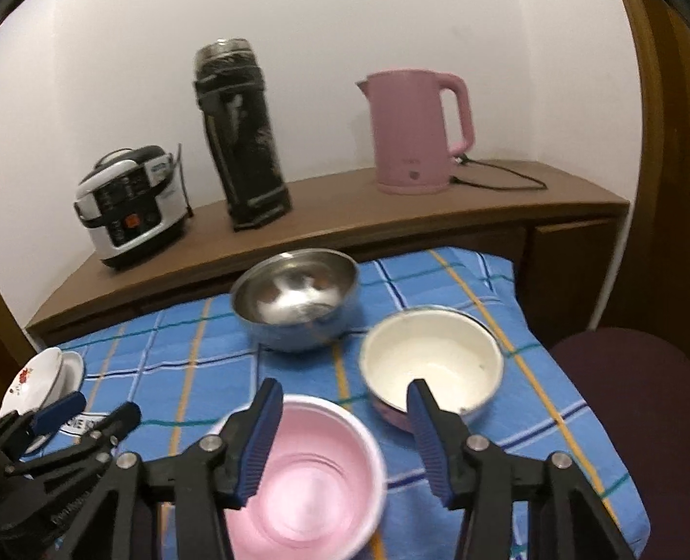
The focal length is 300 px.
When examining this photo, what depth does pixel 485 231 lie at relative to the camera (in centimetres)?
44.4

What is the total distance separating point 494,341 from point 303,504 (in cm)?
17.8

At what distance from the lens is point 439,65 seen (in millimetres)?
622

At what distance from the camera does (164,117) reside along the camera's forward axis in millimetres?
588

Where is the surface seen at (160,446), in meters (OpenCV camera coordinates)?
(-0.167, 0.145, 0.200)

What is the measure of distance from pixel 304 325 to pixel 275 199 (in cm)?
30.4

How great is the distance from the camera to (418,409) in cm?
9.8

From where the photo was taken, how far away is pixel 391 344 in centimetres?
23.3

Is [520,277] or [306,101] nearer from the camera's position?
[520,277]

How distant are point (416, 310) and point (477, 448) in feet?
0.584

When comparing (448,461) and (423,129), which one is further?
(423,129)

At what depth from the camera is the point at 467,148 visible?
48.9 cm

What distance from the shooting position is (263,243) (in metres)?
0.408

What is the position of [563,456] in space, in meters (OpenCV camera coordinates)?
(0.065, 0.049, 0.058)

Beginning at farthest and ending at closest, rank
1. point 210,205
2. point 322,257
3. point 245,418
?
1. point 210,205
2. point 322,257
3. point 245,418

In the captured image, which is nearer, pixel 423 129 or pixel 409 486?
pixel 409 486

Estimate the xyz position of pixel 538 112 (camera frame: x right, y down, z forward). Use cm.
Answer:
(59.9, -54.6, 68.3)

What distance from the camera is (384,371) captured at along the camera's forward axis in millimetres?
222

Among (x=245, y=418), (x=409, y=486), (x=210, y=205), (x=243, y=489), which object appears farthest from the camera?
(x=210, y=205)

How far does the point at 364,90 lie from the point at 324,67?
24.5 centimetres

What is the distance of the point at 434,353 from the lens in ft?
0.781

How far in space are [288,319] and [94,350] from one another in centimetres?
32.9

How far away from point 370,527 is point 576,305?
0.738 m
